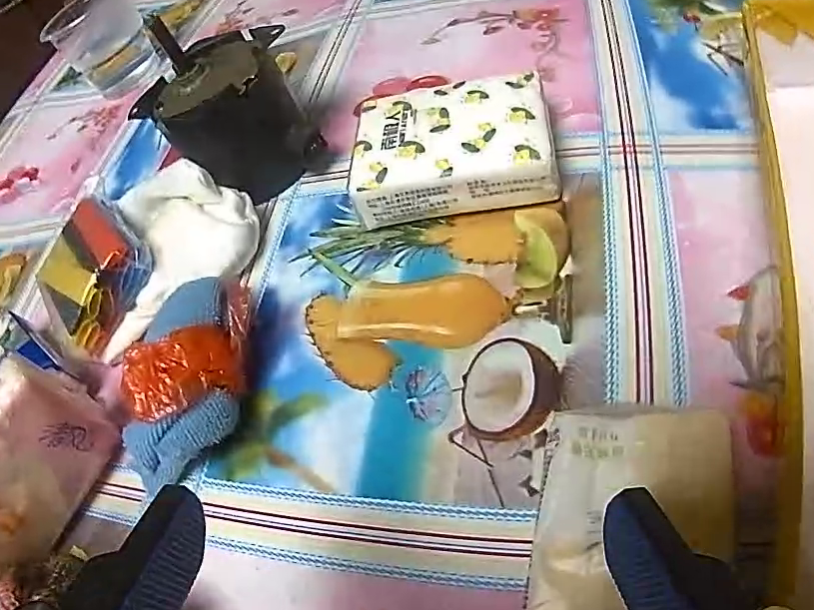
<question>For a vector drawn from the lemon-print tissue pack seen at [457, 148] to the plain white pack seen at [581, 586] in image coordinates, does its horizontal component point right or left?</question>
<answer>right</answer>
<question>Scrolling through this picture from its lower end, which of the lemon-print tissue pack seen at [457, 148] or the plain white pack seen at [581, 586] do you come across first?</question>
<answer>the plain white pack</answer>
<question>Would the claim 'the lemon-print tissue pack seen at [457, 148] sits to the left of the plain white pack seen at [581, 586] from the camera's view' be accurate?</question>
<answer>yes</answer>
